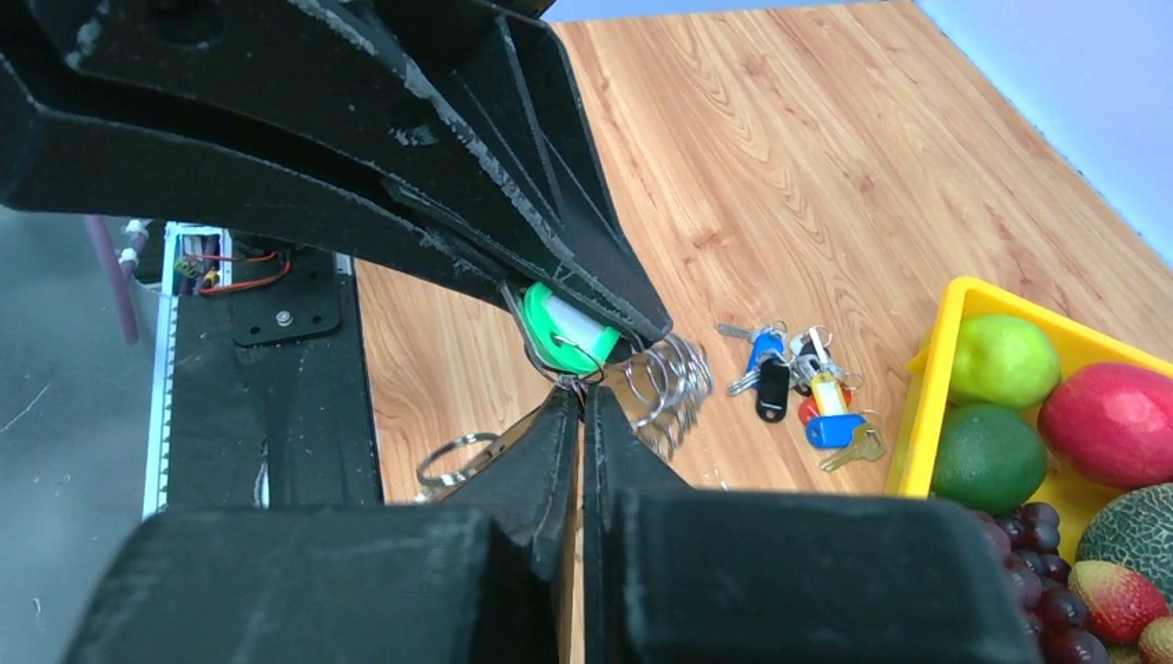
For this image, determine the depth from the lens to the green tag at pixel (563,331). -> It's roughly 0.124 m from the lens.
